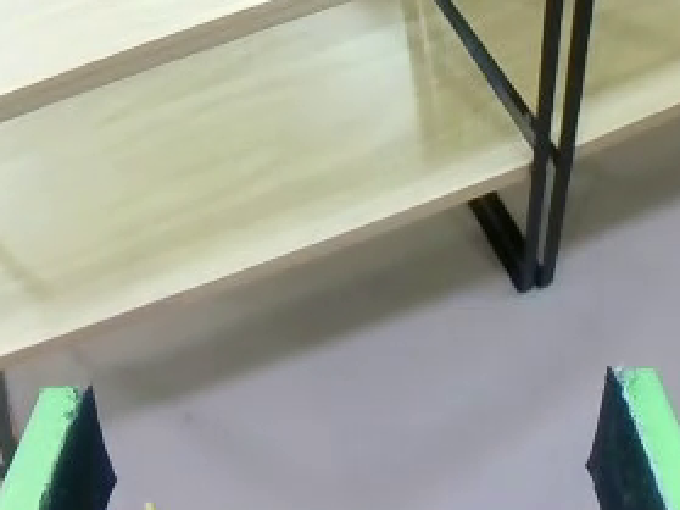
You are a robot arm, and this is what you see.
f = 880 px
Distance of the point at 276,320 from the lens?
approximately 648mm

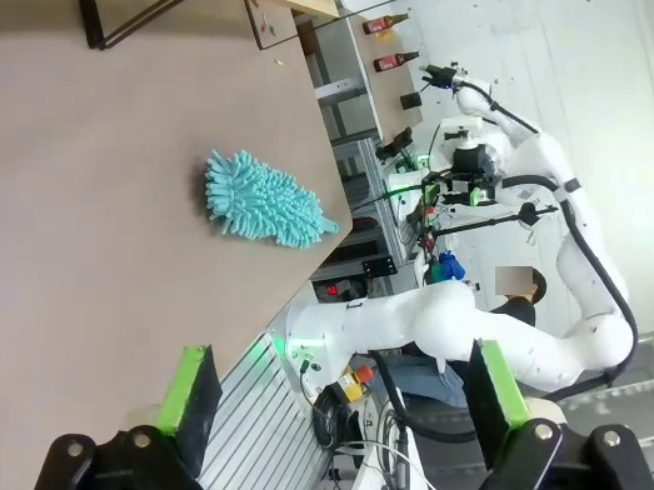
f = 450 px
Distance of the point at 587,55 from the lens?
approximately 2552mm

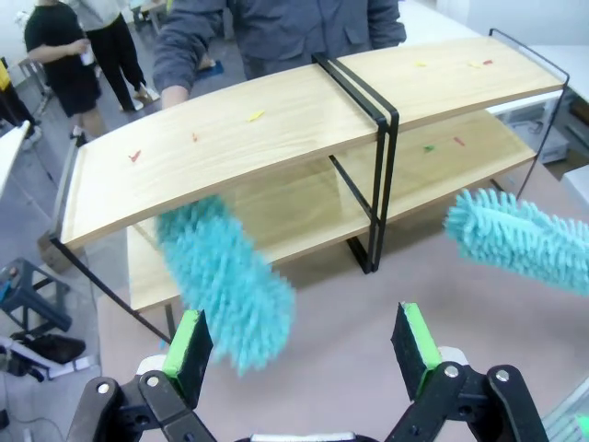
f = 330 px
Distance of the point at 334,137 from the lens?
approximately 363mm

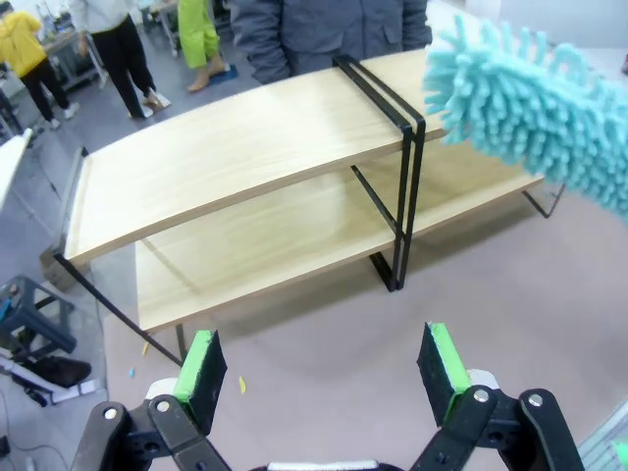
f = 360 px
Distance of the point at 424,226 from the lens?
approximately 514mm

